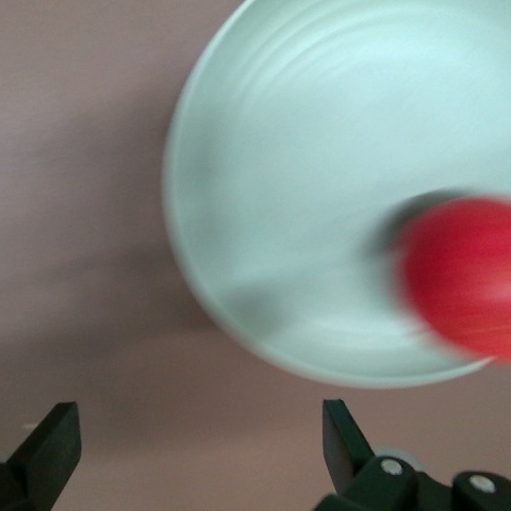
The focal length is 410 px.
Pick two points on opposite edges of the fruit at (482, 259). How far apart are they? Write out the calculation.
True span ≈ 6.9 cm
Opposite edges: (482, 199), (482, 356)
Span in pixels = 356 - 199 = 157 px
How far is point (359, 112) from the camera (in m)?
0.20
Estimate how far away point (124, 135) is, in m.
0.23
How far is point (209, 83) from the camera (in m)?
0.20
